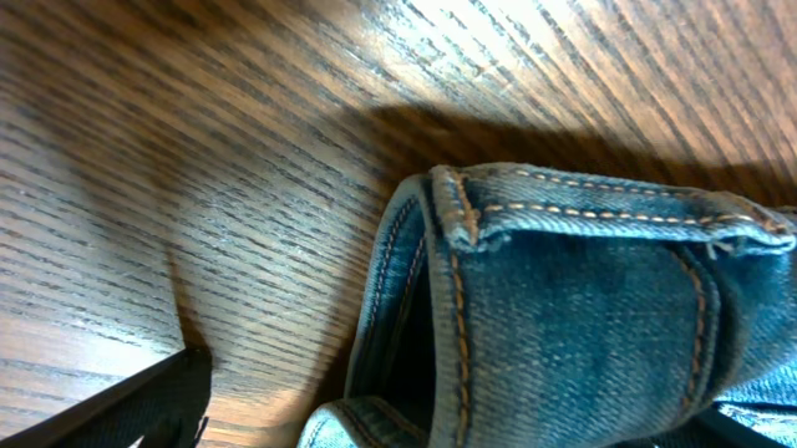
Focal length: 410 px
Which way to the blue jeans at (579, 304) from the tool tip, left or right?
right

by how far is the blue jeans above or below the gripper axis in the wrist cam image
up by 3.6 cm

